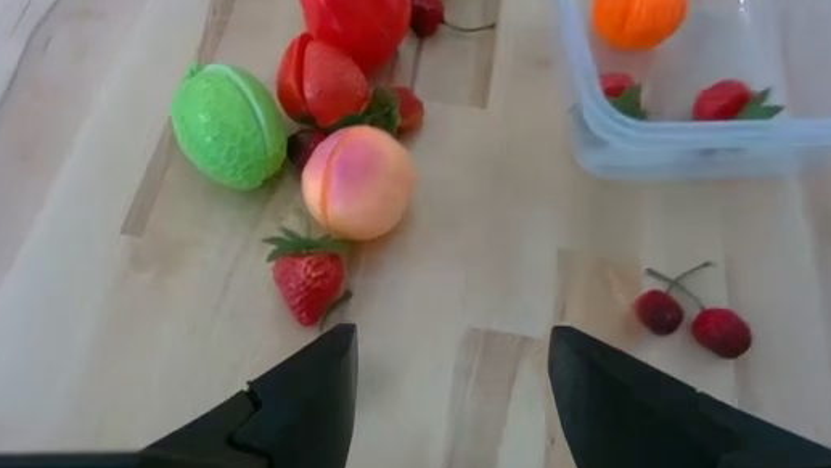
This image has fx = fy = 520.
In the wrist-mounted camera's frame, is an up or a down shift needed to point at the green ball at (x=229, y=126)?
Up.

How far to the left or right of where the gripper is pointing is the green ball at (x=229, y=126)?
9.4 centimeters left.

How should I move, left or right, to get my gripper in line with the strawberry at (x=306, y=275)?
Left.

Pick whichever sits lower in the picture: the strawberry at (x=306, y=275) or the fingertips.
The fingertips.

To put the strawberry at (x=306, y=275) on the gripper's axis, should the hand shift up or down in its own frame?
Down.

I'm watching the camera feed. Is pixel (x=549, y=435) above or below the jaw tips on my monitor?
Below.

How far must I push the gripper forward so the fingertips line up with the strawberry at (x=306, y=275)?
11.7 centimeters.

